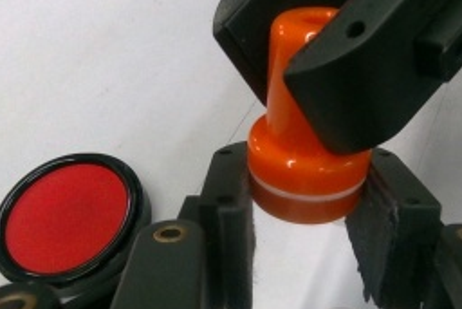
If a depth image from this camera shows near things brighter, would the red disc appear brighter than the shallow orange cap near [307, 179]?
no
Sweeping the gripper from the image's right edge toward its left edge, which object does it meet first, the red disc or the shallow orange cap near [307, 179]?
the shallow orange cap
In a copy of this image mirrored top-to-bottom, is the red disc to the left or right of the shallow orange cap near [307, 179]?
left
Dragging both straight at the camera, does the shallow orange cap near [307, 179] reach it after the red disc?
no
